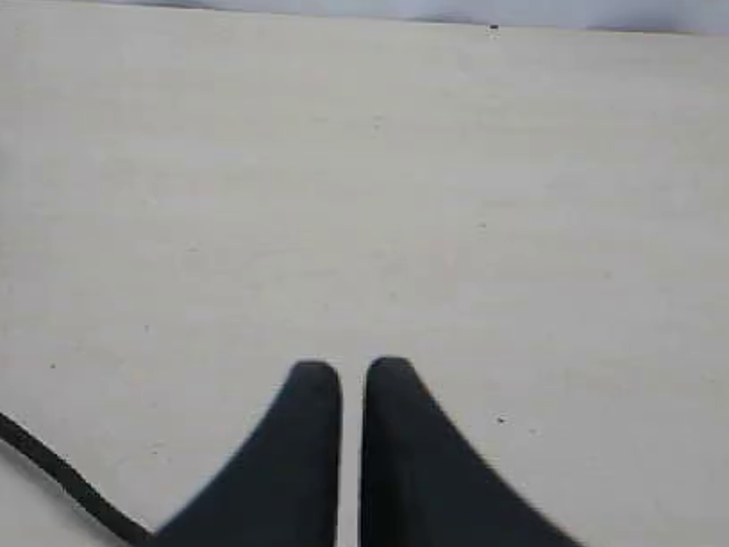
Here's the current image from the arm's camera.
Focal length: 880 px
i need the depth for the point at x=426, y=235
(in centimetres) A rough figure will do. 41cm.
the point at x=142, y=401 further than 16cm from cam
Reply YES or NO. YES.
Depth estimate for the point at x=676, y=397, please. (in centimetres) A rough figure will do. 35cm.
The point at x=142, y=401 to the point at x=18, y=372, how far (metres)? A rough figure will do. 0.05m.
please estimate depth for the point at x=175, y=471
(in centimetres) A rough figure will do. 30cm.
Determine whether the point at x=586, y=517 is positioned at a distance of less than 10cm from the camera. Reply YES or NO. NO.
